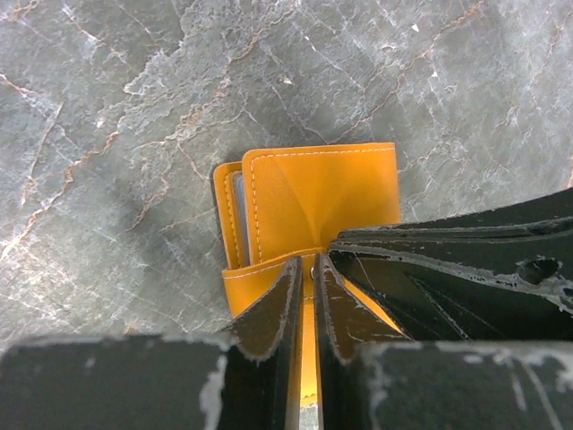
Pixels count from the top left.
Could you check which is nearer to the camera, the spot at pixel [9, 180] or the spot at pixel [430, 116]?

spot at pixel [9, 180]

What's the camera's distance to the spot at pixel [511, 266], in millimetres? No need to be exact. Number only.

94

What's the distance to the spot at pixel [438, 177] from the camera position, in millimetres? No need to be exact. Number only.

193

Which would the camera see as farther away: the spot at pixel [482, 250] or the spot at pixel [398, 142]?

spot at pixel [398, 142]

